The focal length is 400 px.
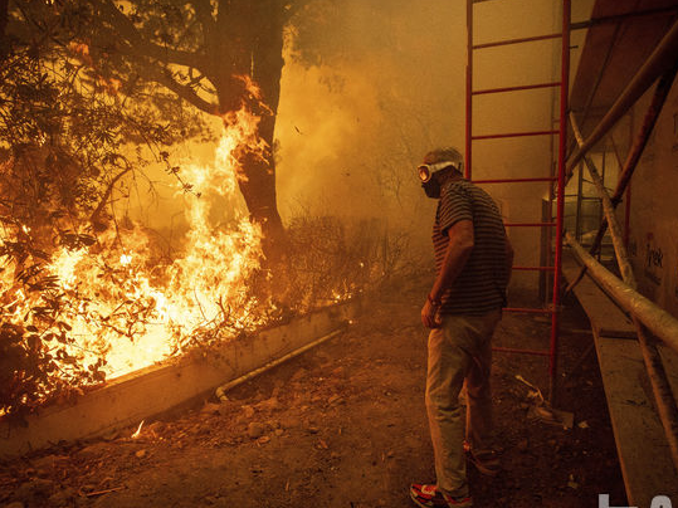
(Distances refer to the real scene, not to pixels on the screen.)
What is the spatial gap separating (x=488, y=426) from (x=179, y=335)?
13.1 ft

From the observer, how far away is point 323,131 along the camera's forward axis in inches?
558

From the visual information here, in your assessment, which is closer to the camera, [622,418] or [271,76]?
[622,418]

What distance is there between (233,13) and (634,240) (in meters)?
8.23

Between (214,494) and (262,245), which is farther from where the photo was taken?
(262,245)

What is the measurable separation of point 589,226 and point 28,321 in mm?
11428

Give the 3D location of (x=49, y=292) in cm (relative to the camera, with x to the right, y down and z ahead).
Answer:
(-298, 40, 428)

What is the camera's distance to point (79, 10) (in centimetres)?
462

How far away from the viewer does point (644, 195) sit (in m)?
5.55

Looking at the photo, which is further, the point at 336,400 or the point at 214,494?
the point at 336,400

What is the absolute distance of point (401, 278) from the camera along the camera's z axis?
9692 millimetres

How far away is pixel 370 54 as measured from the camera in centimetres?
1224

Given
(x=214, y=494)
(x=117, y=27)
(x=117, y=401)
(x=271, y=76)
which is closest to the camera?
(x=214, y=494)

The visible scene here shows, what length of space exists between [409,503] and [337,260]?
564 cm

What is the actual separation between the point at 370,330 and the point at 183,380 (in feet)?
10.7

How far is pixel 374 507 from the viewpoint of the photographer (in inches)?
120

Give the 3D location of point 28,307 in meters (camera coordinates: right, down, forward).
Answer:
(-3.33, 0.58, 4.46)

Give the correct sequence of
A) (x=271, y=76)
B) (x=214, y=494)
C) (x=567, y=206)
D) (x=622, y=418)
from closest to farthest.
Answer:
1. (x=622, y=418)
2. (x=214, y=494)
3. (x=271, y=76)
4. (x=567, y=206)

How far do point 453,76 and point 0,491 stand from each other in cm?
1382

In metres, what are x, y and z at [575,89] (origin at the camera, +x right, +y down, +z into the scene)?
(3.45, -2.38, 5.67)

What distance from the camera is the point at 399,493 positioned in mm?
3143

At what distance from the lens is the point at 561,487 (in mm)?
3015

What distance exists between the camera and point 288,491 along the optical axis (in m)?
3.31
